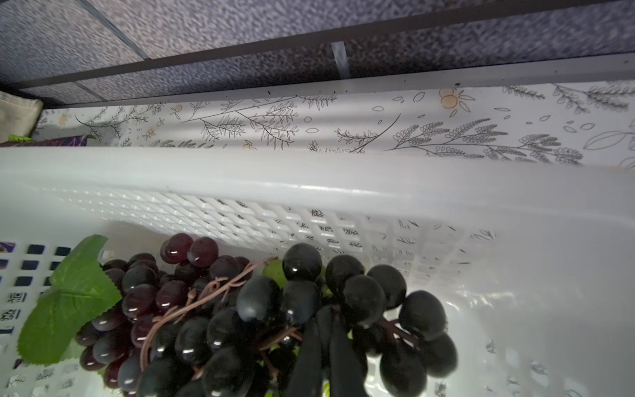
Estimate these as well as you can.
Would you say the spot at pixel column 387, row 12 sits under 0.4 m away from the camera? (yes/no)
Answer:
yes
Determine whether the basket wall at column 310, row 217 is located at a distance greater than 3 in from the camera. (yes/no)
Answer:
yes
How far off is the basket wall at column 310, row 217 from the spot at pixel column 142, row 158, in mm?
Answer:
74
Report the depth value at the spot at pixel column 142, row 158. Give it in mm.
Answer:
99
